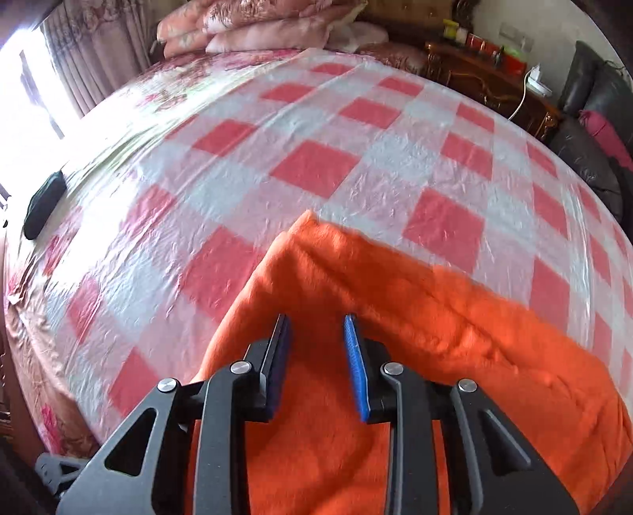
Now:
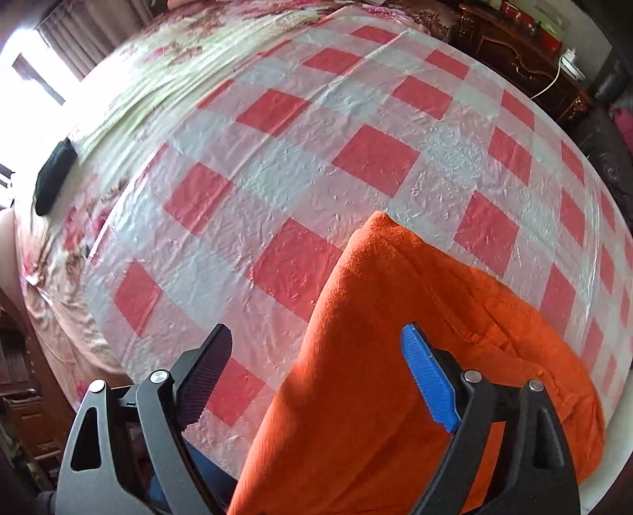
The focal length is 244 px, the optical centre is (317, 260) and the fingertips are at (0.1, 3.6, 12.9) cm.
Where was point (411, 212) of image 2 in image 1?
[349, 211]
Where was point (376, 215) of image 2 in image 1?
[304, 215]
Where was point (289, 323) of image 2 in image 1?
[209, 331]
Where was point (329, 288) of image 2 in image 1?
[244, 290]
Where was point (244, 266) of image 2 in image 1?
[174, 273]
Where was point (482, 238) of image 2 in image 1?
[439, 233]
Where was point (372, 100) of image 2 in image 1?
[317, 119]
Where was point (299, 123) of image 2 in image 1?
[245, 144]
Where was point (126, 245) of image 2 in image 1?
[84, 259]
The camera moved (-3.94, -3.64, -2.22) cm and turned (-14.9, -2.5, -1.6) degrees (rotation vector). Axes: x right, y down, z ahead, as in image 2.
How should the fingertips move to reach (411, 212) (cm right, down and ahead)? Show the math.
In image 1: (349, 211)
Lens distortion: small
Corrected for the turn = (349, 211) rotated by (14.9, 2.5, 1.6) degrees = (366, 140)
Parallax in y = 140 - 212 = -72 px
Pixels from centre = 140 - 260 = -120 px
Depth = (focal length · move down - pixels from centre · move ahead) / parallax = (244 · (-3.64) - (-120) · (-2.22)) / (-72) = (-888.16 - 266.4) / (-72) = -1154.56 / (-72) = 16.0 cm
Right of the camera ≈ 6.6 cm
Down from the camera ≈ -3.4 cm
From the fingertips = (right, down, depth) - fingertips = (6.6, -3.4, 16.0) - (0.1, 3.6, 12.9) = (6.5, -7.0, 3.1) cm
Would the fingertips close on that exact spot? no
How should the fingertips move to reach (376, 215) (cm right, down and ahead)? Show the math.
In image 1: (304, 215)
Lens distortion: small
Corrected for the turn = (304, 215) rotated by (14.9, 2.5, 1.6) degrees = (316, 144)
Parallax in y = 144 - 215 = -71 px
Pixels from centre = 144 - 260 = -116 px
Depth = (focal length · move down - pixels from centre · move ahead) / parallax = (244 · (-3.64) - (-116) · (-2.22)) / (-71) = (-888.16 - 257.52) / (-71) = -1145.68 / (-71) = 16.1 cm
Right of the camera = (x - centre x) · depth / focal length = (376 - 317) · 16.1 / 244 = 3.9 cm
Down from the camera = (y - centre y) · depth / focal length = (215 - 260) · 16.1 / 244 = -3.0 cm
From the fingertips = (right, down, depth) - fingertips = (3.9, -3.0, 16.1) - (0.1, 3.6, 12.9) = (3.8, -6.6, 3.2) cm
Would the fingertips close on that exact spot? no
